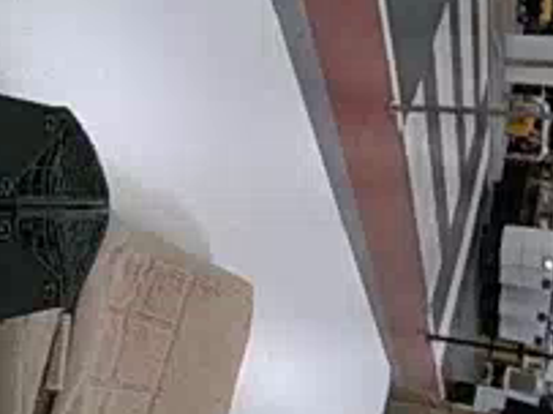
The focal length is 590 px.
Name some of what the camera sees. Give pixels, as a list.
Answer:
- towel [151,388]

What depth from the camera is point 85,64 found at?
27.5cm

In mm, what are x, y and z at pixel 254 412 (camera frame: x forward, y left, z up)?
(478, 17, -167)

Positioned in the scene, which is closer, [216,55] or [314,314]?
[216,55]

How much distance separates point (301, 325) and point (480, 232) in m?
8.082

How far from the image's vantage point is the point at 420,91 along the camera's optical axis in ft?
13.944

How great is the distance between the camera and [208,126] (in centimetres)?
36.8

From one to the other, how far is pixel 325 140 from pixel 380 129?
2.782ft

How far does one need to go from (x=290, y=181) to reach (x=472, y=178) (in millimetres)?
6805

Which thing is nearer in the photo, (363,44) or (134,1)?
(134,1)

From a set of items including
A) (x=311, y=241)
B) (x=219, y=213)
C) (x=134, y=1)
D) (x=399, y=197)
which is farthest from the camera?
(x=399, y=197)

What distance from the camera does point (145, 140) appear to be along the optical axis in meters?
0.320

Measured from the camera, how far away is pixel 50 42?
0.842 ft

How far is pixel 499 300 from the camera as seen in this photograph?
8.173m

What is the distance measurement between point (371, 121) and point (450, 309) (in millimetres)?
3808

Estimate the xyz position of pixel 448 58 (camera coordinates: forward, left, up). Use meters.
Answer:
(4.931, -1.459, 1.260)

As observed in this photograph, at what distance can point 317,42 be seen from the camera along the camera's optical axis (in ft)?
8.092

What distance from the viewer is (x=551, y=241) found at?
7.773m
